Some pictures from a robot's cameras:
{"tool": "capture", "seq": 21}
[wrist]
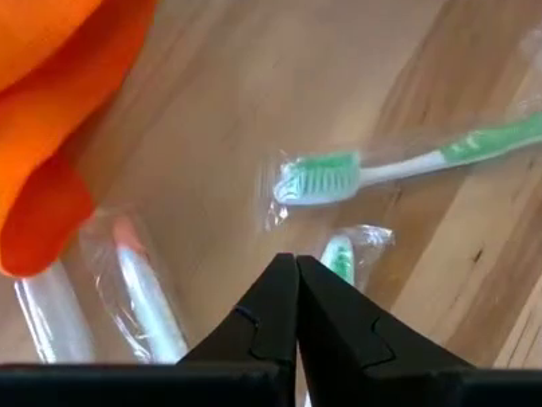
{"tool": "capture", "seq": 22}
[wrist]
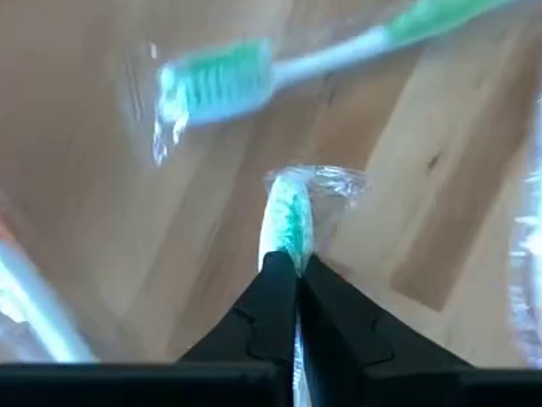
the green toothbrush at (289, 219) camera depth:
114 millimeters
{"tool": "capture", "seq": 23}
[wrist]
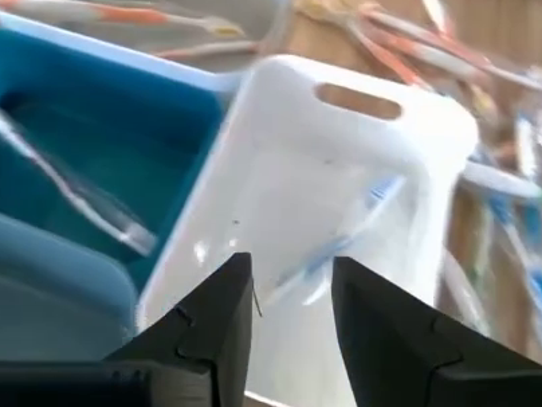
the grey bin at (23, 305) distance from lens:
261 millimeters
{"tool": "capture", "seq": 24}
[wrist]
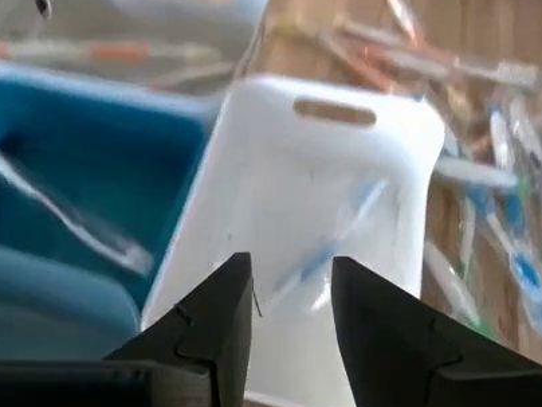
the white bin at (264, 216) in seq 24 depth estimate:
325 millimeters
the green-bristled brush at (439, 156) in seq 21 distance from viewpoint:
161 millimeters
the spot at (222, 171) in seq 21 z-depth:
151 millimeters
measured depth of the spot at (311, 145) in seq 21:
158 millimeters
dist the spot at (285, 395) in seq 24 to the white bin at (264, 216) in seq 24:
125 millimeters
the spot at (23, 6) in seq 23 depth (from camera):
285 millimeters
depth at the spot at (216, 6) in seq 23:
367 millimeters
